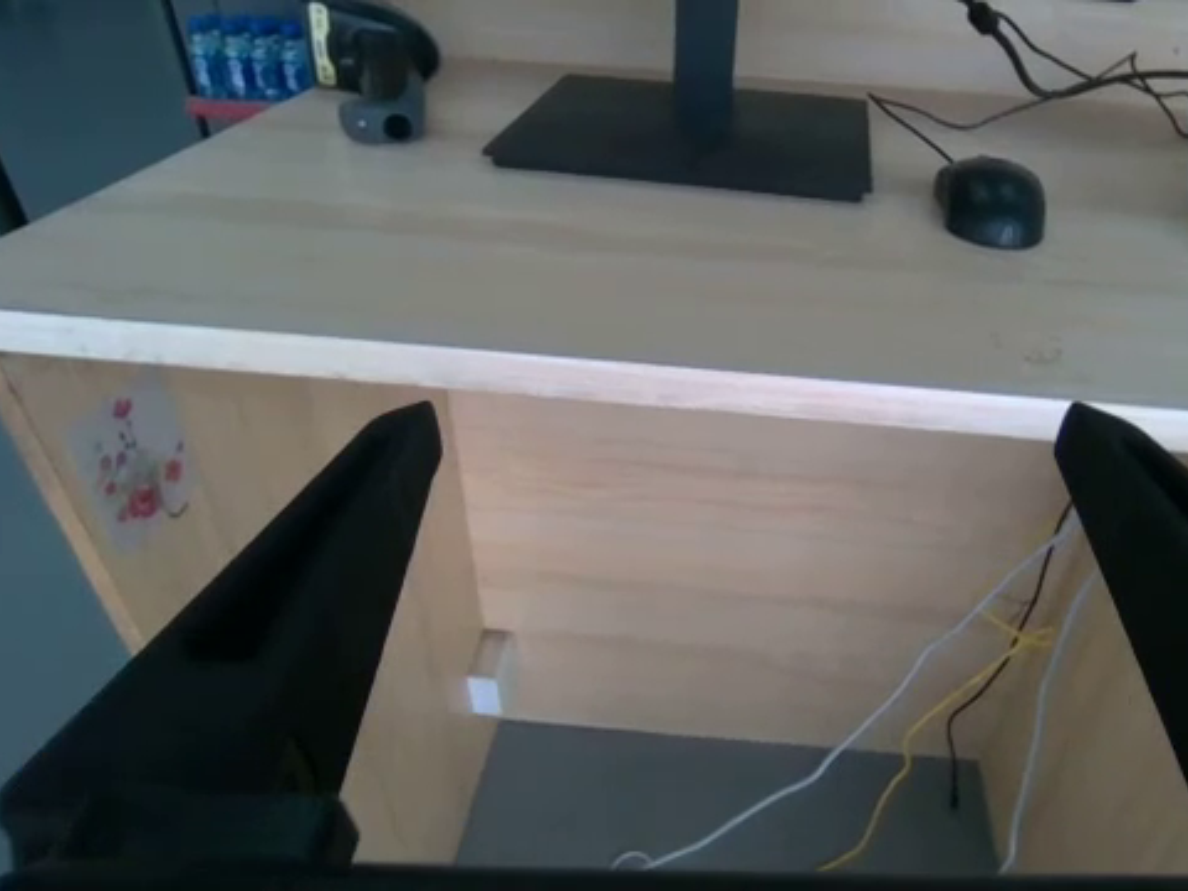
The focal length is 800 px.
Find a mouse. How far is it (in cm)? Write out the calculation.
Pixel: (988, 189)
Edges: (939, 202), (1043, 202)
Size in pixels = 1043 − 939 = 104 px
Actual size ≈ 5.1 cm
Depth = focal length × actual size / size in pixels = 800 × 5.1 / 104 = 39.2 cm
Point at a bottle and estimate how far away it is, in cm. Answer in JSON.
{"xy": [236, 48], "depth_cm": 151.0}
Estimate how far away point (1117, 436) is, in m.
0.118
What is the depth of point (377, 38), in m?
0.514
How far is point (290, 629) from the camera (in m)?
0.083
